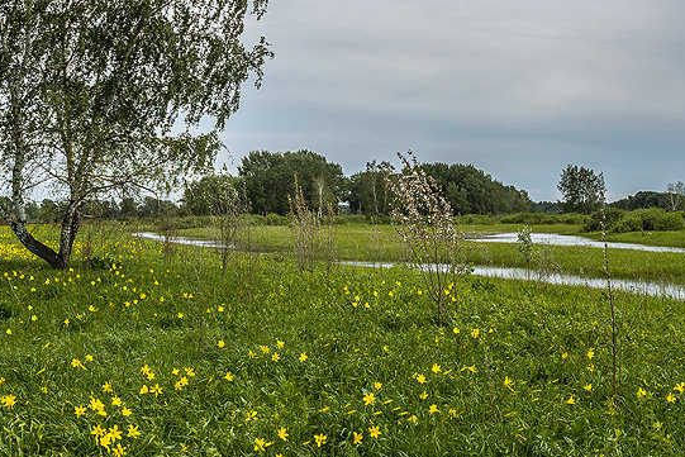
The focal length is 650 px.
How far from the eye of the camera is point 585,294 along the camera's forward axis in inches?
515

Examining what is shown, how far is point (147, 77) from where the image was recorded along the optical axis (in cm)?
1419

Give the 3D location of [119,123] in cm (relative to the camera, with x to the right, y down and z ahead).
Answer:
(-513, -240, 1413)

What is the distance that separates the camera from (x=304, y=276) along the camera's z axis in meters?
13.6

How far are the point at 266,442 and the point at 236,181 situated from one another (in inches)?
454

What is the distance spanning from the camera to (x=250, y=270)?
11289mm

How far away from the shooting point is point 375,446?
15.5 ft

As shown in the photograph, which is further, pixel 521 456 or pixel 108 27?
pixel 108 27

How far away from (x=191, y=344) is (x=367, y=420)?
3.11 meters

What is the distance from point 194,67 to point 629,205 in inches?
2211

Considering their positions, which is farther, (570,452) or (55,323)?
(55,323)

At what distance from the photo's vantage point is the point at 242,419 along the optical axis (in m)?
5.00

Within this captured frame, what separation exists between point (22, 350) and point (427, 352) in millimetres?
4446

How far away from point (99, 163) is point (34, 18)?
3353mm

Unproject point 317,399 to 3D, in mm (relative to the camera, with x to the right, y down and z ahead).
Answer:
(-264, 1497, 5723)

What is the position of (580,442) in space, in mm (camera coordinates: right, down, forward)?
(1735, 1605, 5179)

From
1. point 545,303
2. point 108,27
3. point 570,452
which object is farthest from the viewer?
point 108,27

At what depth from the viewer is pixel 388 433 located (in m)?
4.93

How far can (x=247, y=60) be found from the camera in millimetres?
15598

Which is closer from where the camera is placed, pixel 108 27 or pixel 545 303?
pixel 545 303

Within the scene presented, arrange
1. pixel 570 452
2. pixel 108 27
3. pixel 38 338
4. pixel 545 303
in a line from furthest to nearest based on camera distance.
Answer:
pixel 108 27, pixel 545 303, pixel 38 338, pixel 570 452

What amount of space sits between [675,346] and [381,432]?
4.74 meters

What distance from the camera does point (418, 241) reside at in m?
8.95
